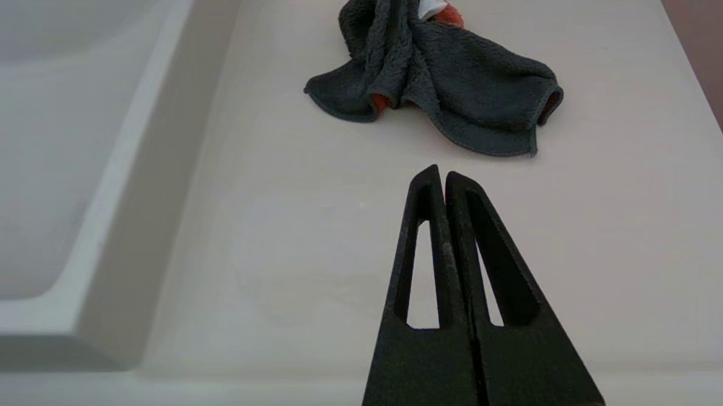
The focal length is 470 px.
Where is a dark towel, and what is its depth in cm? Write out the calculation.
Location: (487, 94)
Edges: (341, 29), (540, 124)
Size in pixels = sqrt((540 - 341)^2 + (124 - 29)^2) = 221 px
True size: about 16.6 cm
Distance = focal length * true size / size in pixels = 470 * 16.6 / 221 = 35.3 cm
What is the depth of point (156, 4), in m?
0.40
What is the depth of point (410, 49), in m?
0.32
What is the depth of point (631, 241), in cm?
28.7
